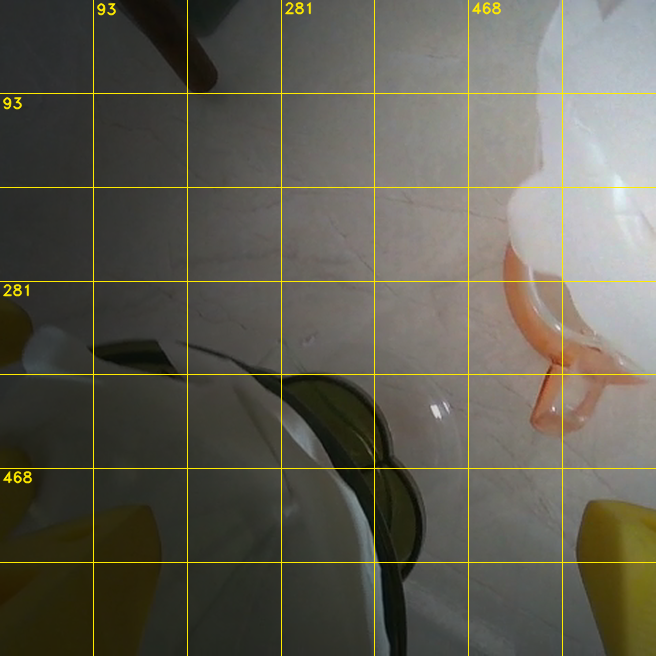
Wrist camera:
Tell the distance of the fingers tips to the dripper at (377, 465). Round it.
0.08 m in a straight line.

